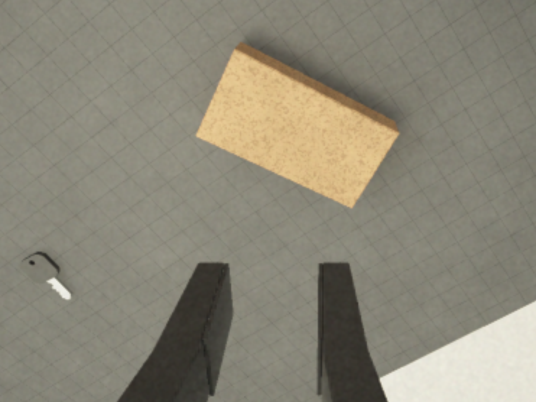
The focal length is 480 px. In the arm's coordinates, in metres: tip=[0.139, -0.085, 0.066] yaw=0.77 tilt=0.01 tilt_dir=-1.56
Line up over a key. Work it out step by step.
Key: at (44, 272)
Spot straight below the gripper: (303, 86)
Error right in the image ≈ -0.178 m
Error up in the image ≈ -0.136 m
Image right, in the arm's axes = (cos(yaw), sin(yaw)) = (cos(0.77), sin(0.77)) = (0.718, 0.696)
Image up, in the arm's axes = (-sin(yaw), cos(yaw)) = (-0.696, 0.718)
Move = error right × image right + error up × image up = -0.178 × (0.718, 0.696) + (-0.136) × (-0.696, 0.718) = (-0.033, -0.222) m
New position = tip + move = (0.139, -0.085) + (-0.033, -0.222) = (0.106, -0.307) m
Length of the move = √((-0.033)² + (-0.222)²) = 0.224 m
Already lined up (within 0.02 m)? 0.224 ≥ 0.02, so no
